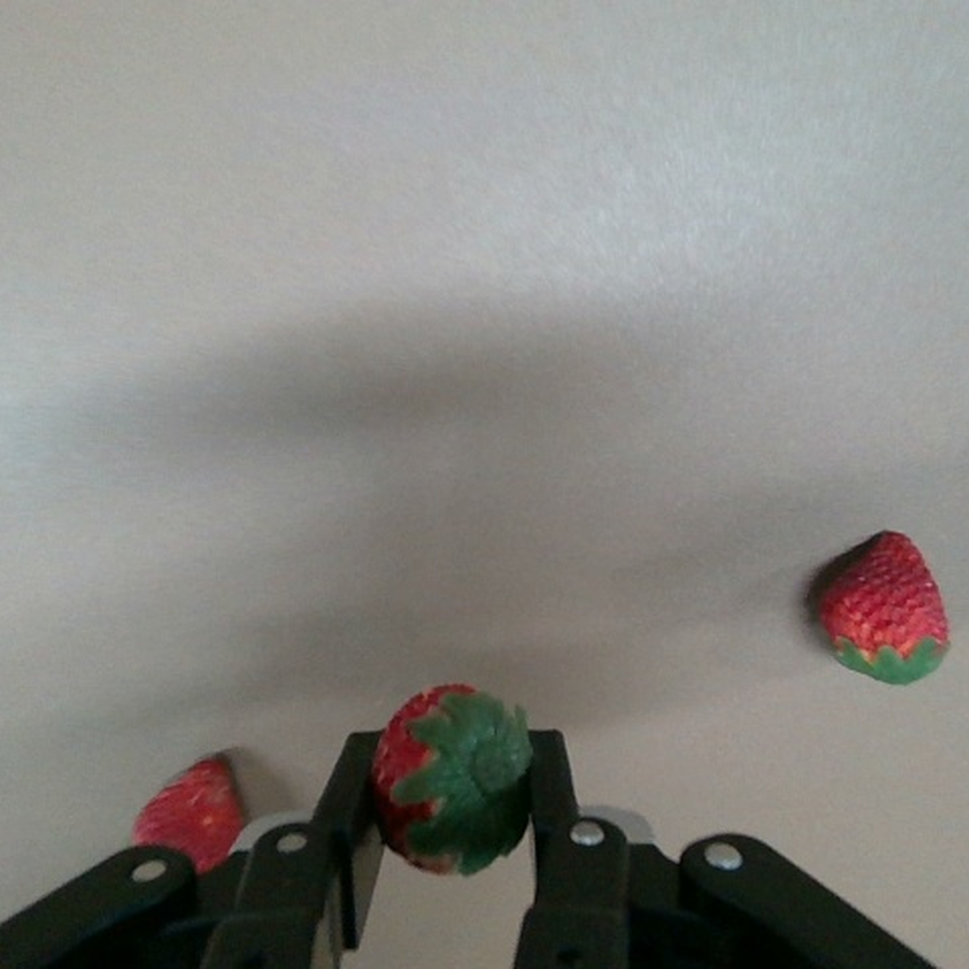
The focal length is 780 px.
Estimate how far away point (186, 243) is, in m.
0.204
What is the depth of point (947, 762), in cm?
23.3
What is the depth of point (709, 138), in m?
0.192
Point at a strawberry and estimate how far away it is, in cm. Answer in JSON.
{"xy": [453, 776], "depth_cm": 13.4}
